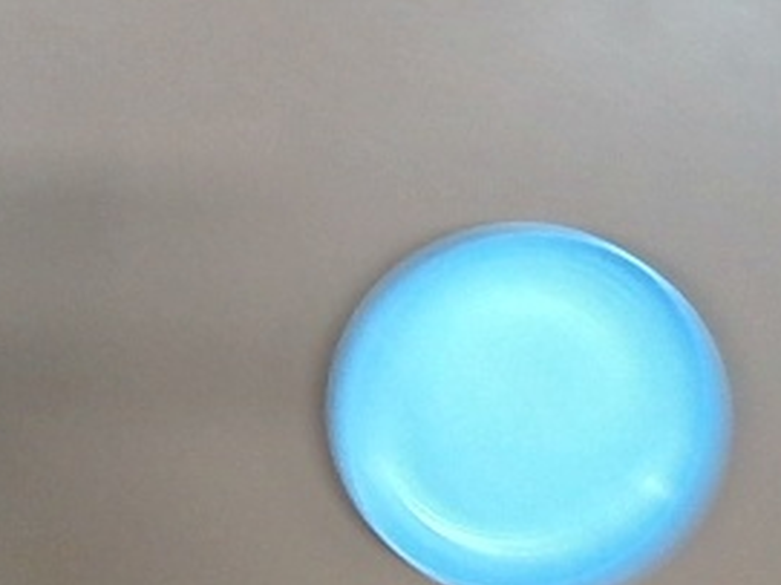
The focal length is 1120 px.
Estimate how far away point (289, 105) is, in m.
0.58
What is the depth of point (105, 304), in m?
0.59
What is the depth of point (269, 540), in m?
0.61
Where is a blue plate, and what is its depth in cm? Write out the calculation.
Location: (528, 402)
Edges: (390, 275), (667, 552)
Size in the image = sqrt((667 - 390)^2 + (552 - 275)^2) = 392 px
True size: about 20.7 cm
Distance = focal length * true size / size in the image = 1120 * 20.7 / 392 = 59.1 cm
